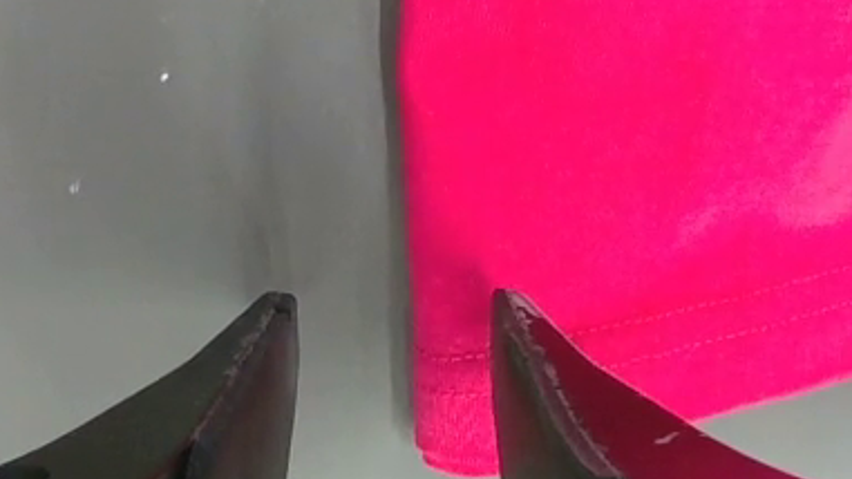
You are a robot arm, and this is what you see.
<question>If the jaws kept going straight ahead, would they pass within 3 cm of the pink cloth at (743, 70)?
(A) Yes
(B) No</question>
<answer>B</answer>
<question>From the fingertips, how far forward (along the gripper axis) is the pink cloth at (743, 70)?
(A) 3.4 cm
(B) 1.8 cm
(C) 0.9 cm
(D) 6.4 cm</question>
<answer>A</answer>
